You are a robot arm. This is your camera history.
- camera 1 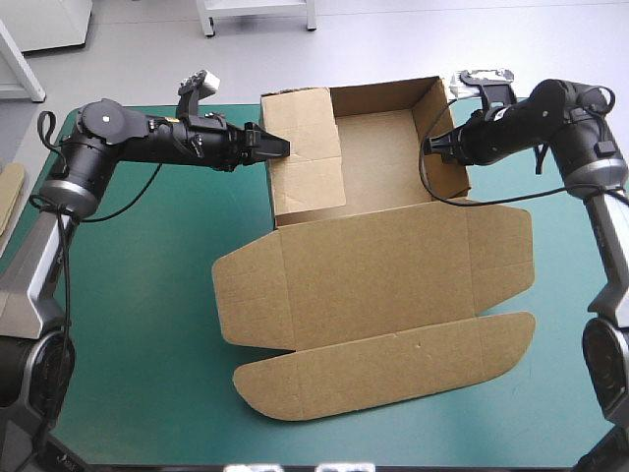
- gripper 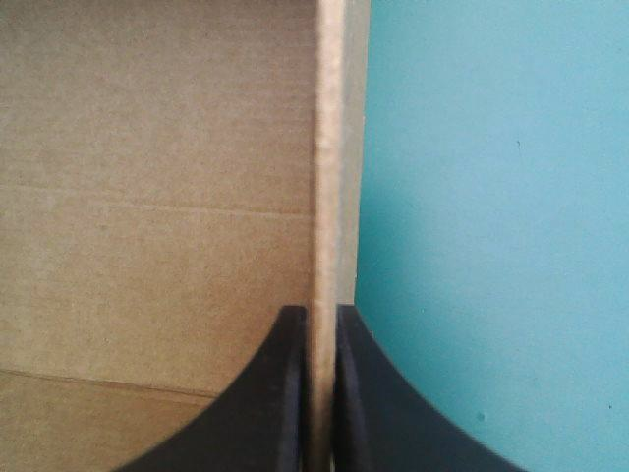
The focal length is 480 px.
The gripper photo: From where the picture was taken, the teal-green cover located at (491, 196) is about thirty-two centimetres away.
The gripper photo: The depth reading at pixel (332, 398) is ten centimetres.
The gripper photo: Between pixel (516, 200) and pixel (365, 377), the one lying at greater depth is pixel (516, 200).
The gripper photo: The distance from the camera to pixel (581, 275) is thirty centimetres.
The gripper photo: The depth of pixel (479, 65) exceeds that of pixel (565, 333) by four centimetres.
